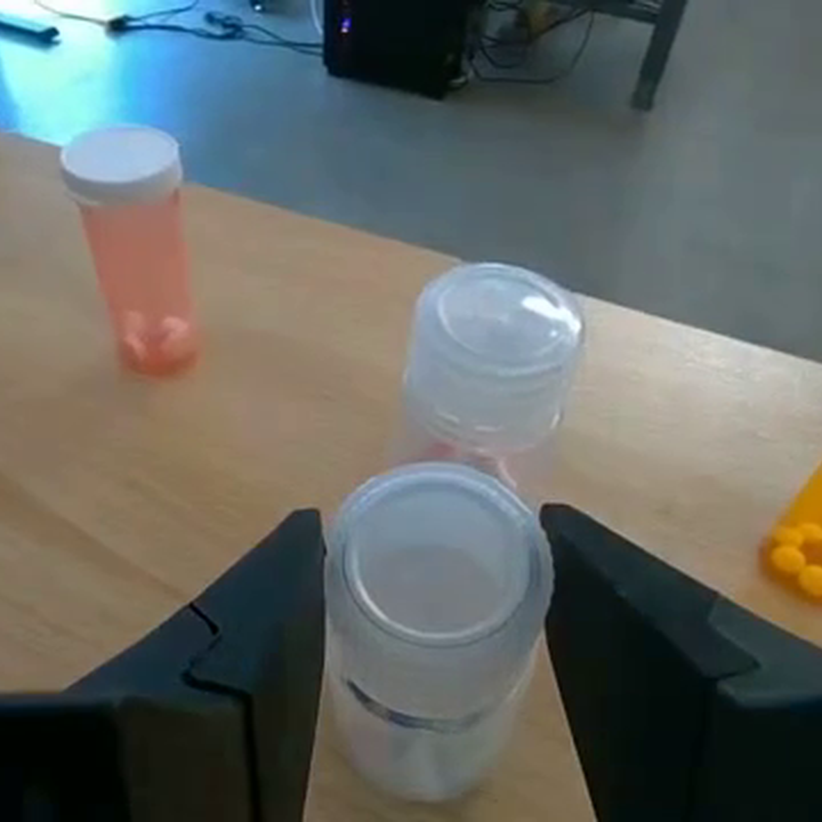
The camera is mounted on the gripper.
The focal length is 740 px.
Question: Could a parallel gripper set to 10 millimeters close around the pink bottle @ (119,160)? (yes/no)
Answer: no

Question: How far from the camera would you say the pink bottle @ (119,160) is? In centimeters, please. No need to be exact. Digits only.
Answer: 17

